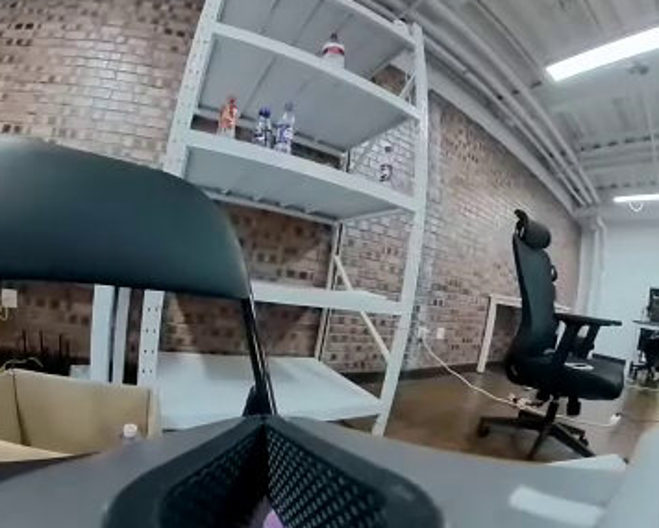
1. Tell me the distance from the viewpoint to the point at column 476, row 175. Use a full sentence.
The point at column 476, row 175 is at a depth of 103.7 inches.
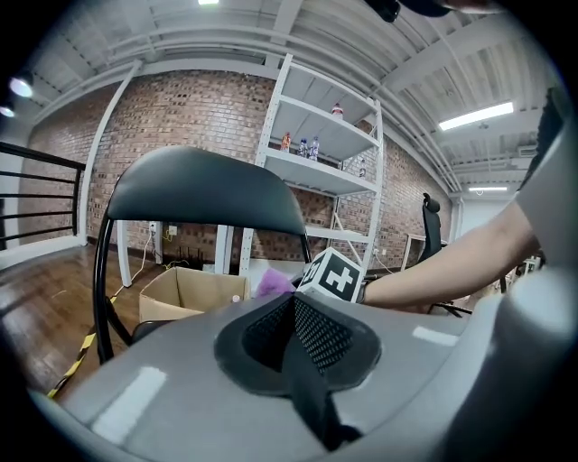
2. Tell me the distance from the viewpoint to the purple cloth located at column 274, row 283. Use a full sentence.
The purple cloth located at column 274, row 283 is at a depth of 10.7 inches.
